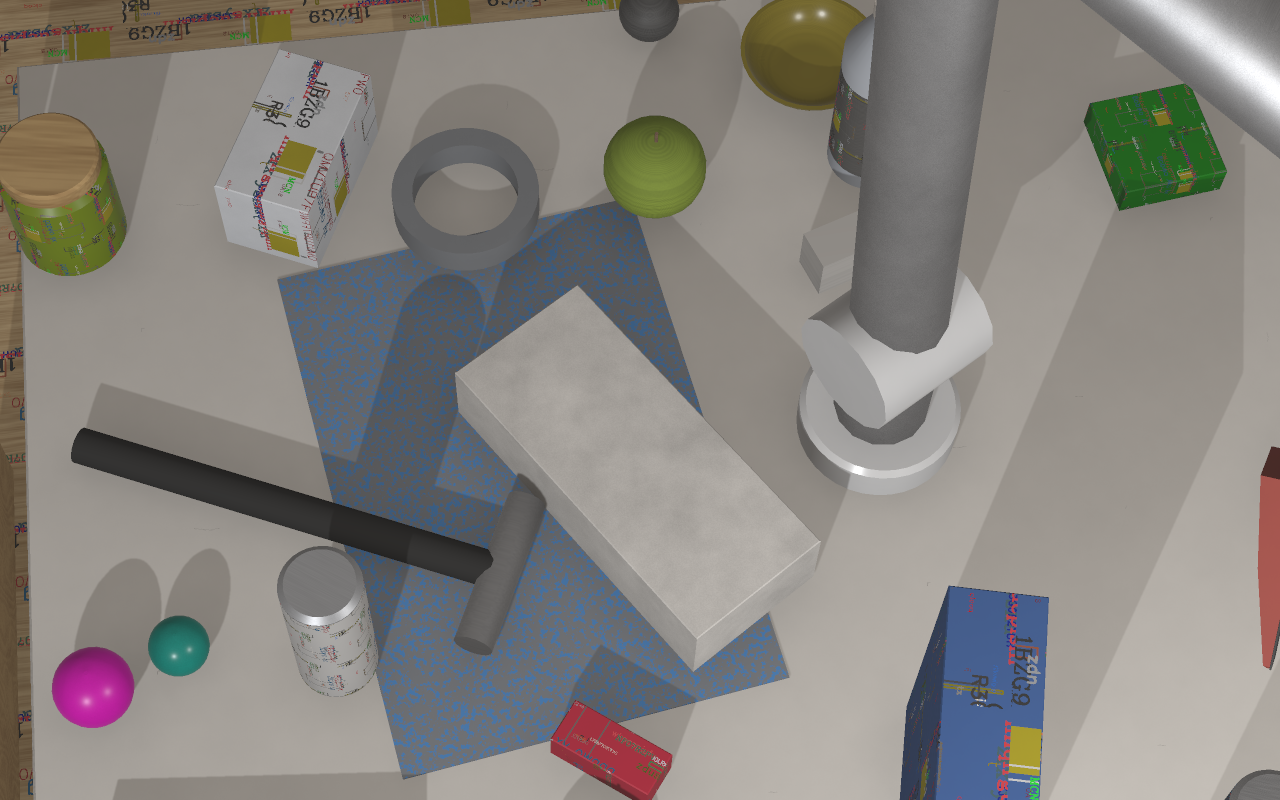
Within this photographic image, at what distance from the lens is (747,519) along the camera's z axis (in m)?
1.621

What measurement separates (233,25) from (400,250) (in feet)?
3.312

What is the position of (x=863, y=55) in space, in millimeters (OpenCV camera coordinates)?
(152, -235, 1687)

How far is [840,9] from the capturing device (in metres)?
1.854

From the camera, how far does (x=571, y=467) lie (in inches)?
64.38

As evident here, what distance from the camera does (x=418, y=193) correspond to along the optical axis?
5.906 ft

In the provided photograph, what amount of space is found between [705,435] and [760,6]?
401 millimetres

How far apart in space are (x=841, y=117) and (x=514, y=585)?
410 mm

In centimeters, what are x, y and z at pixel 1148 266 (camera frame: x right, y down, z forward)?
(36.7, -9.6, 178.6)

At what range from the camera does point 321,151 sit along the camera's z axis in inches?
67.90

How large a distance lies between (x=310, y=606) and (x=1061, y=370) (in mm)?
571

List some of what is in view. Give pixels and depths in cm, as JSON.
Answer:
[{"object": "ball", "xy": [178, 645], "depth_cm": 159.8}]

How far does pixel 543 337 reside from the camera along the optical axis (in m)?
1.679

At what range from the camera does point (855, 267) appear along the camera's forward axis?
1.527 meters

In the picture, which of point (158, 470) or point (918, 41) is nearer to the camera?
point (918, 41)

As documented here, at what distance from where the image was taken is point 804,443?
5.583ft

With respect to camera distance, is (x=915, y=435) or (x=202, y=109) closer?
(x=915, y=435)

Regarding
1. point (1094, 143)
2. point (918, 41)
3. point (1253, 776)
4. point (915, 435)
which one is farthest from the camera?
point (1094, 143)
